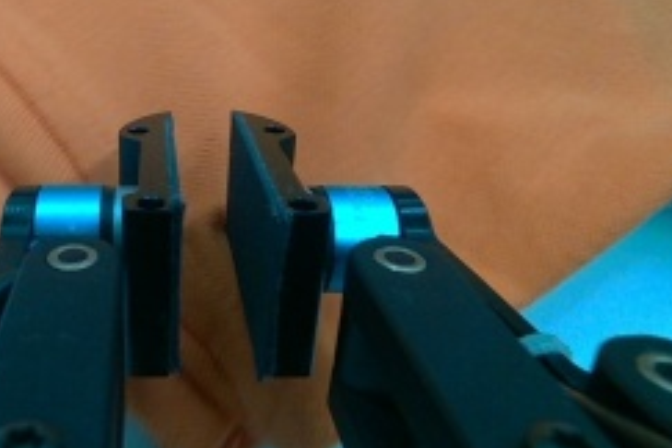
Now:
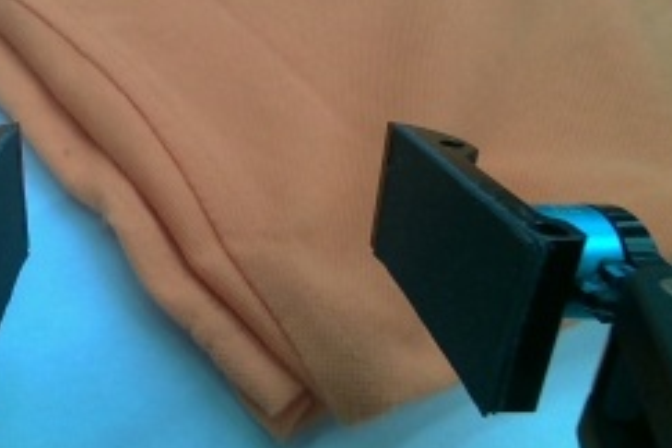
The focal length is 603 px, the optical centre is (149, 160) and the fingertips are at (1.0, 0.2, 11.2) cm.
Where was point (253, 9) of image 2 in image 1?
out of view
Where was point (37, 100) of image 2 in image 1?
out of view
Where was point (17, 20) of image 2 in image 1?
out of view
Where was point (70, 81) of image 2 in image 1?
out of view
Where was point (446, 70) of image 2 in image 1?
out of view
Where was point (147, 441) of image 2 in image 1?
out of view
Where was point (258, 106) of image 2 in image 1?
[161, 56]
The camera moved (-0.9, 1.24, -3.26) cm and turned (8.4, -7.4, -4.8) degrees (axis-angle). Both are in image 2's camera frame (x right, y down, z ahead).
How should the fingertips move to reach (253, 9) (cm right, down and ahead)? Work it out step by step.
Match in image 1: out of view, so can't triangulate
Estimated depth ≈ 18.6 cm
Right of the camera = (x − centre x) × depth ÷ focal length = (253 − 149) × 18.6 ÷ 603 = 3.2 cm
Down from the camera = (y − centre y) × depth ÷ focal length = (9 − 160) × 18.6 ÷ 603 = -4.7 cm
From the fingertips = (right, down, depth) − fingertips = (3.2, -4.7, 18.6) − (1.0, 0.2, 11.2) = (2.2, -4.9, 7.4) cm
Between the fingers? no
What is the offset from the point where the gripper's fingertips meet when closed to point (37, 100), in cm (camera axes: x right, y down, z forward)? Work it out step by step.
Match in image 1: out of view, so can't triangulate
Estimated depth ≈ 16.3 cm
Right of the camera = (x − centre x) × depth ÷ focal length = (37 − 149) × 16.3 ÷ 603 = -3.0 cm
Down from the camera = (y − centre y) × depth ÷ focal length = (100 − 160) × 16.3 ÷ 603 = -1.6 cm
From the fingertips = (right, down, depth) − fingertips = (-3.0, -1.6, 16.3) − (1.0, 0.2, 11.2) = (-4.0, -1.8, 5.1) cm
Between the fingers? no
